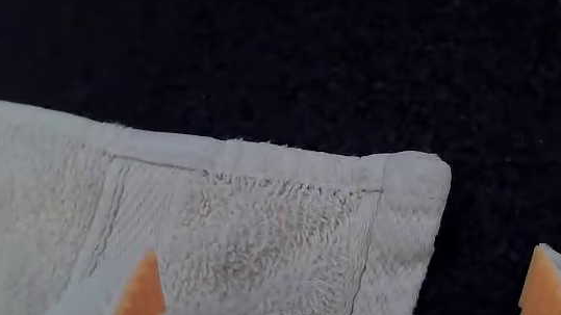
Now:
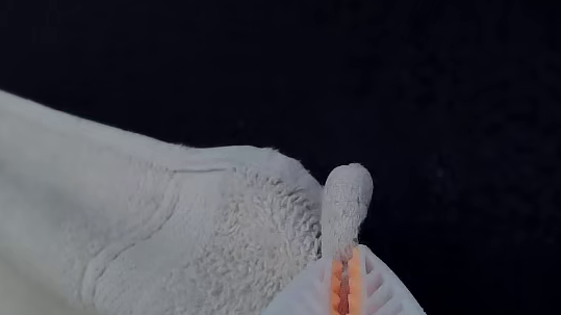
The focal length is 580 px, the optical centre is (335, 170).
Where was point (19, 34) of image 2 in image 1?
out of view
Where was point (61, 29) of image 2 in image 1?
out of view
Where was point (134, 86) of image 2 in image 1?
out of view
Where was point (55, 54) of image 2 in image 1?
out of view
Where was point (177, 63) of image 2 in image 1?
out of view
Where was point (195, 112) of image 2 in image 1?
out of view
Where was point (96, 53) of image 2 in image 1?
out of view
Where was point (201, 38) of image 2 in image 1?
out of view
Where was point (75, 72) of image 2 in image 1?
out of view
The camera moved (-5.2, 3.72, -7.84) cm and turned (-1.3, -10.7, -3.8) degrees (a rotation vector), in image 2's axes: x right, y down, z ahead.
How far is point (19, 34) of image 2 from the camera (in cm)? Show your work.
Same point in image 1: out of view, so can't triangulate
Depth ≈ 38.6 cm
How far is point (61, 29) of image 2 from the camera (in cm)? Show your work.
Same point in image 1: out of view, so can't triangulate
Depth ≈ 35.5 cm
